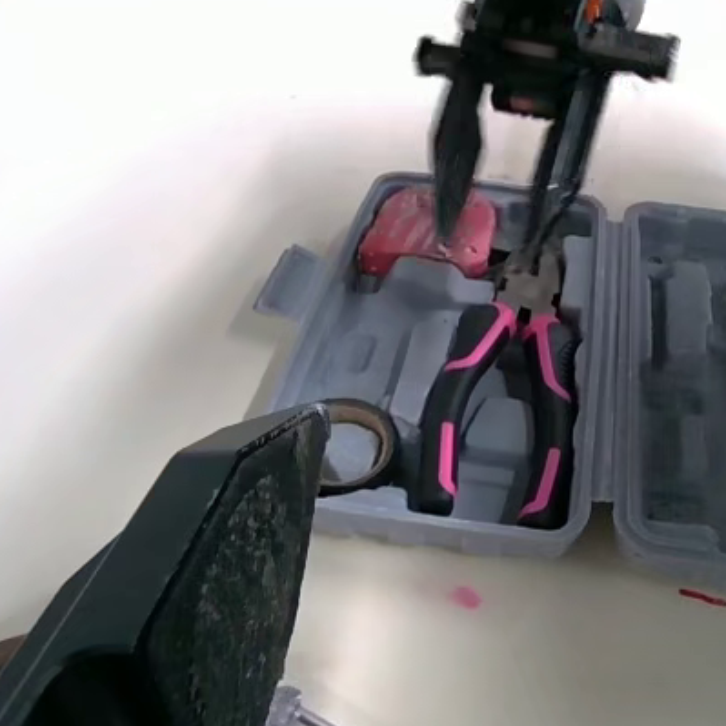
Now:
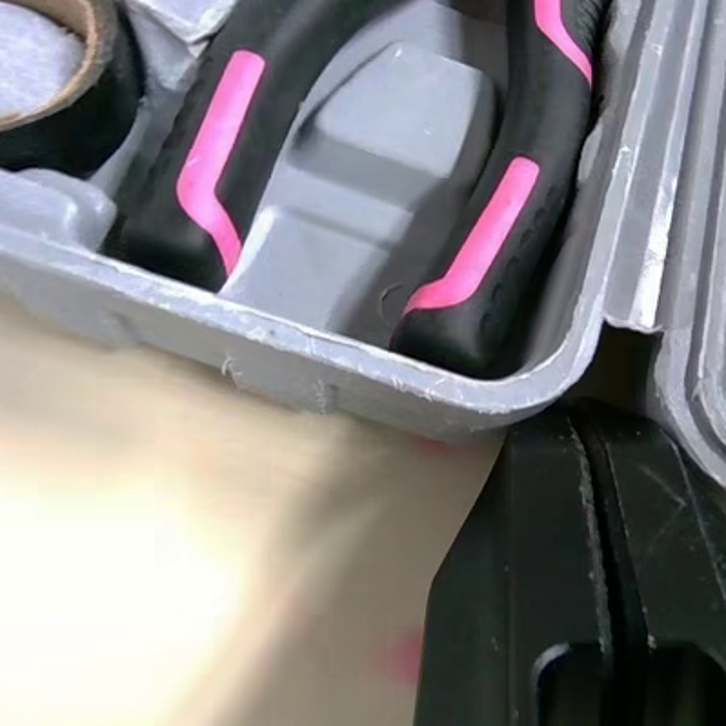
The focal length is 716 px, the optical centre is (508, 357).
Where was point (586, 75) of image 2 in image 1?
[568, 399]
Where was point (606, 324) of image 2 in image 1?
[592, 501]
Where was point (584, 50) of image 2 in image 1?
[565, 388]
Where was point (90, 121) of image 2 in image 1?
[391, 464]
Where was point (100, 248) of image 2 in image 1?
[408, 510]
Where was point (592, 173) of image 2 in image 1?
[577, 443]
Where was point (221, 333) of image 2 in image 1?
[461, 531]
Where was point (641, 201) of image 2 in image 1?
[598, 449]
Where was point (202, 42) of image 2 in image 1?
[419, 422]
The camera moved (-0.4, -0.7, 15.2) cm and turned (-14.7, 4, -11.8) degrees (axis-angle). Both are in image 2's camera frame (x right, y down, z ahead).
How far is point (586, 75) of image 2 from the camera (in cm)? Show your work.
Match in image 1: (568, 399)
Lens distortion: small
Without the rotation = (568, 399) rotated by (14.7, -4, 11.8) degrees = (528, 221)
Disparity in y = 221 - 75 = 146 px
Pixels from centre = 221 - 357 = -136 px
Depth = (focal length * move down - pixels from centre * move ahead) / disparity = (716 * (-0.7) - (-136) * 15.2) / 146 = (-501.2 - (-2067.2)) / 146 = 1566 / 146 = 10.7 cm
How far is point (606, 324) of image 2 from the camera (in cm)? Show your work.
Match in image 1: (592, 501)
Lens distortion: small
Without the rotation = (592, 501) rotated by (14.7, -4, 11.8) degrees = (529, 325)
Disparity in x = 529 - 606 = -77 px
Pixels from centre = 529 - 508 = 21 px
Depth = (focal length * move right - pixels from centre * move ahead) / disparity = (716 * (-0.4) - 21 * 15.2) / (-77) = (-286.4 - 319.2) / (-77) = -605.6 / (-77) = 7.9 cm
